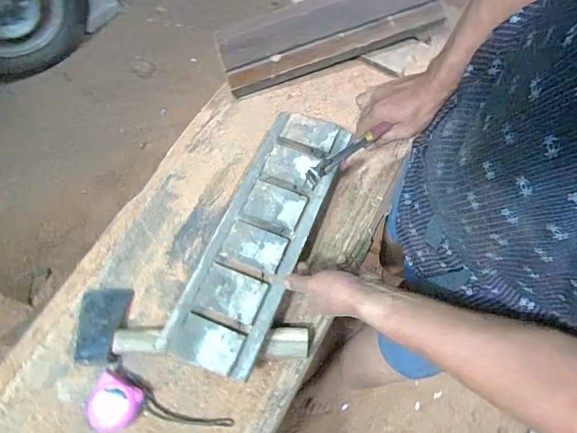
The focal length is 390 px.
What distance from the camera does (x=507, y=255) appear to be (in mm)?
323

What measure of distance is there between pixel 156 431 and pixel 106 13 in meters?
1.855

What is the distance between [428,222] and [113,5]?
6.309 feet

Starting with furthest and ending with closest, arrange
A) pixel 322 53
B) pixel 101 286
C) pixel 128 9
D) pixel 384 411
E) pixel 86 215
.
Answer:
pixel 128 9 → pixel 86 215 → pixel 384 411 → pixel 322 53 → pixel 101 286

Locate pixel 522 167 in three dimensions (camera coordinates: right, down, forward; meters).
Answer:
(0.163, -0.034, 0.258)

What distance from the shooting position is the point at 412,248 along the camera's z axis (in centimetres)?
51.9

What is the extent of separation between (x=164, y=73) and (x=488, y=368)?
5.988 ft

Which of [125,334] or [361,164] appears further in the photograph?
[361,164]

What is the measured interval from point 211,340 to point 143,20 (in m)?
1.876

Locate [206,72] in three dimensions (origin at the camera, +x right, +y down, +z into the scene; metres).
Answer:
(-0.389, -0.694, 1.898)

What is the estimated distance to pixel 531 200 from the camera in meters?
0.260

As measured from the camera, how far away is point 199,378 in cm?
59.1

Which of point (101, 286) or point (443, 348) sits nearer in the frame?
point (443, 348)

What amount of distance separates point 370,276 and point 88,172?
1619mm

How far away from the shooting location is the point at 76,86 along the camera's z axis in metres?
1.774

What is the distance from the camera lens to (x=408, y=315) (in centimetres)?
40.7

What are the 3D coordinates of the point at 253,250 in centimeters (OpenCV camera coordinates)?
(-5.1, 5.2, 59.0)

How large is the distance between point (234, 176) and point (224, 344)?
0.303 metres

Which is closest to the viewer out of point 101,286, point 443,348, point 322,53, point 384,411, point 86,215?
point 443,348

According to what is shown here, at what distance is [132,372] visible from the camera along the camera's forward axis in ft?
1.976

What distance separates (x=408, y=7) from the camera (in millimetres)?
732

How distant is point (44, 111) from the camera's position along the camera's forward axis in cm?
172.7
